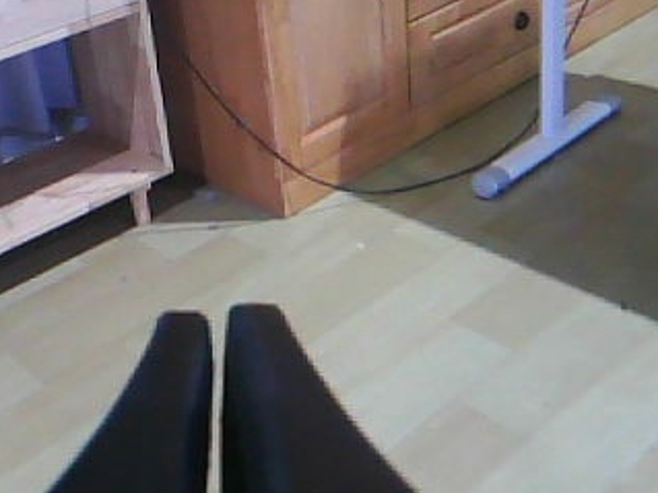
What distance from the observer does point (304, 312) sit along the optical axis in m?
1.750

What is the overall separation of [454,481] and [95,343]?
0.639 m

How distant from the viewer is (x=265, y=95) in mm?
1876

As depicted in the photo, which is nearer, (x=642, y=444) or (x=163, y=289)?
(x=642, y=444)

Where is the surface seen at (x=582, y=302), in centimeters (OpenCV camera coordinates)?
(40.6, 8.6, 173.5)

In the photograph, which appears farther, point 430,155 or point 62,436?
point 430,155

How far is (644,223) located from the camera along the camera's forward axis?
1.921 meters

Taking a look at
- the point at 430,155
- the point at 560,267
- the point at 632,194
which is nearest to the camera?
the point at 560,267

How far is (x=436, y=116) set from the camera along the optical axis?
225.2 cm

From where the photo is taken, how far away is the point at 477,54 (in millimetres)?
2293

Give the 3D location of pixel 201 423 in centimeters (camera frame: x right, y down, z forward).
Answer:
(-1.1, 1.6, 9.2)

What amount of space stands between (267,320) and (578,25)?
2578 millimetres

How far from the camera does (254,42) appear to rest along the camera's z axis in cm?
183.0

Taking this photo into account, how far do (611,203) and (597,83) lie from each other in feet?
1.824

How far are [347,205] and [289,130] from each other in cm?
20.3

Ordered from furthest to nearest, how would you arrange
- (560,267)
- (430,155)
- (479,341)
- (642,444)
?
(430,155)
(560,267)
(479,341)
(642,444)

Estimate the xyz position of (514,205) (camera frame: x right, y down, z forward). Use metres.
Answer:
(0.352, -0.081, 2.005)

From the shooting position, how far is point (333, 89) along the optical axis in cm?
198.3

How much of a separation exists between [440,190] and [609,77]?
0.664 metres

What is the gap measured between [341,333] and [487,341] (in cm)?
22.9

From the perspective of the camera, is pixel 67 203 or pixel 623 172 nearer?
pixel 67 203

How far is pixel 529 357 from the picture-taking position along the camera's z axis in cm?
162.5

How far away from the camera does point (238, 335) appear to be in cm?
11.0
